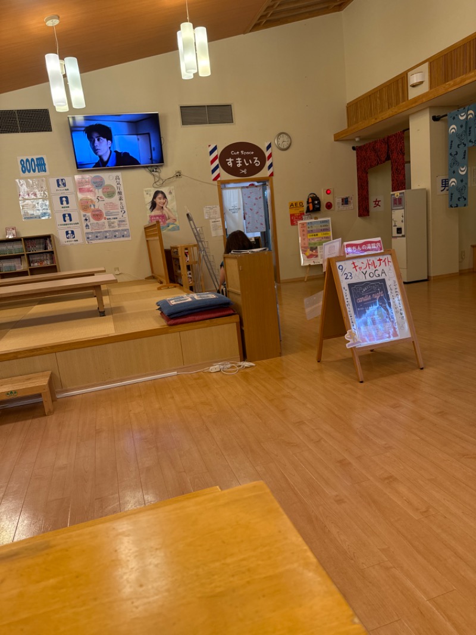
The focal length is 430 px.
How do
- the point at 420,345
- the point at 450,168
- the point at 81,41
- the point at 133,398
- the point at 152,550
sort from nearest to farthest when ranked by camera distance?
the point at 152,550, the point at 133,398, the point at 420,345, the point at 81,41, the point at 450,168

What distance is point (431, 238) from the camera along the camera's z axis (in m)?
6.90

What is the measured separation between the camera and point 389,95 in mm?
6973

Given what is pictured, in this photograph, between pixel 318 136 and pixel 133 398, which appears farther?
pixel 318 136

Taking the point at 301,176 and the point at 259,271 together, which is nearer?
the point at 259,271

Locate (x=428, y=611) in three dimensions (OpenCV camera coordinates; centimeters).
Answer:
(54, 84, 124)

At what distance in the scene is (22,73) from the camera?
5.95 metres

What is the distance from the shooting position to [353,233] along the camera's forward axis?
28.3 ft

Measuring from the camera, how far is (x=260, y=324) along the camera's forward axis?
3.69 meters

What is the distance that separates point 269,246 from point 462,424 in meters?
6.55

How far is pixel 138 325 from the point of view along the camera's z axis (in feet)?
12.1

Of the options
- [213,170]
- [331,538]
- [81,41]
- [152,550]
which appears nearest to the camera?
[152,550]

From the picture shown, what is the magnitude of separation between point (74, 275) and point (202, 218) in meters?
2.74

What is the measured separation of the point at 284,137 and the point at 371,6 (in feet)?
7.87

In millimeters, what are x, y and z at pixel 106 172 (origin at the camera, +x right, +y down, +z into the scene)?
(-2209, -2428, 7285)

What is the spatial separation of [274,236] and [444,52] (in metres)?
3.76

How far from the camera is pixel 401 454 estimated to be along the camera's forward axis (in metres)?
2.05

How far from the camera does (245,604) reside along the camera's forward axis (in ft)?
1.73

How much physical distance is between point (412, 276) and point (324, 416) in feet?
16.7

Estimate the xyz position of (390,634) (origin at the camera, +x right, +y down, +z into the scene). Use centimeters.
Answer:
(42, 87, 119)

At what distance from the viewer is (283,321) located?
5.12 meters

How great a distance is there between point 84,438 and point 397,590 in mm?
1882

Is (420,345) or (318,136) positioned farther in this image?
(318,136)
